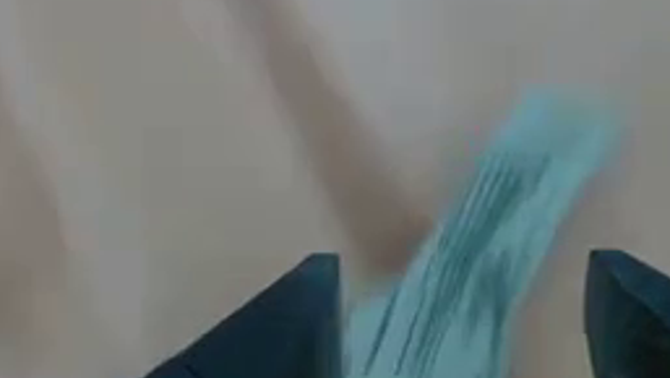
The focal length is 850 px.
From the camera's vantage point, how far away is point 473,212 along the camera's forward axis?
14.4cm

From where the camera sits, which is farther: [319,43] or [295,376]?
[319,43]

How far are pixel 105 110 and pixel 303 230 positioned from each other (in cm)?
4.2

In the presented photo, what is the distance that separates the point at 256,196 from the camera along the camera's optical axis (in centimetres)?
15.1

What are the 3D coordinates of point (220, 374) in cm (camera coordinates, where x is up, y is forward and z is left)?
(-1.6, 7.3, 1.0)

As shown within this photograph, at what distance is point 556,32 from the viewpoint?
0.485ft

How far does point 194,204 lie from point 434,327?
0.05 m

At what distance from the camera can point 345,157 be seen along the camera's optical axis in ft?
0.49

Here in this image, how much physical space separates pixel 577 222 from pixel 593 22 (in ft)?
0.12

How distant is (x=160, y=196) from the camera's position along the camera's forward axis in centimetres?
15.3

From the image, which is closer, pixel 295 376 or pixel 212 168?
pixel 295 376

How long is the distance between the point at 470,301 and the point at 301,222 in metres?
0.03

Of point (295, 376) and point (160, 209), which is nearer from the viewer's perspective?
point (295, 376)

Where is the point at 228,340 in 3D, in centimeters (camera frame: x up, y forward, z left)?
(-1.4, 8.0, 1.0)

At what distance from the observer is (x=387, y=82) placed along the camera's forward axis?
0.15m

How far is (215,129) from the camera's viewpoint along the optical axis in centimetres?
15.3

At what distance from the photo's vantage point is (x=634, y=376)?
0.09 metres

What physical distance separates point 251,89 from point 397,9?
30 millimetres

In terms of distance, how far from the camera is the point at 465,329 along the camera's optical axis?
0.14 meters

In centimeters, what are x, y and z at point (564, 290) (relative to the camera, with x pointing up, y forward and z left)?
(-1.7, 14.4, -4.0)

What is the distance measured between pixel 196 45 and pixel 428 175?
0.158ft
